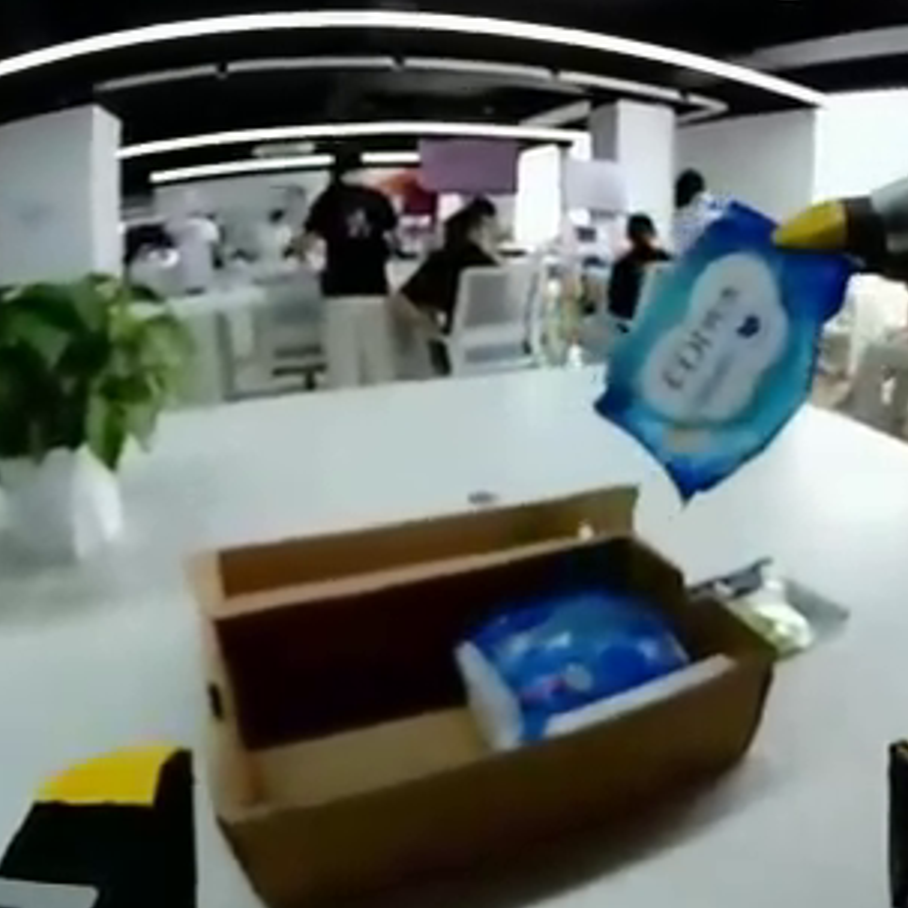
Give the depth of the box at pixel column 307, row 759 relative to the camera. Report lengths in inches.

13.3

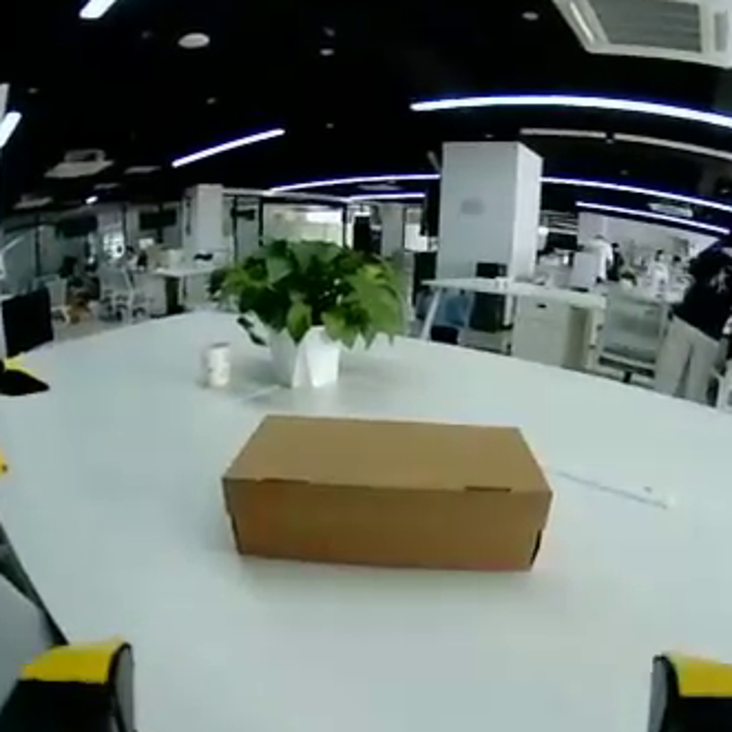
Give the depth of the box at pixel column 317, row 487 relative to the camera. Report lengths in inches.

15.7

